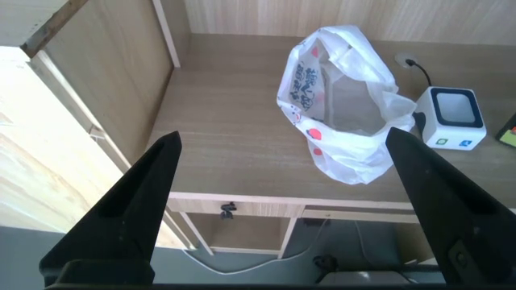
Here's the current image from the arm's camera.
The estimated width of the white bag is 27cm.
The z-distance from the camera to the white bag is 59cm.
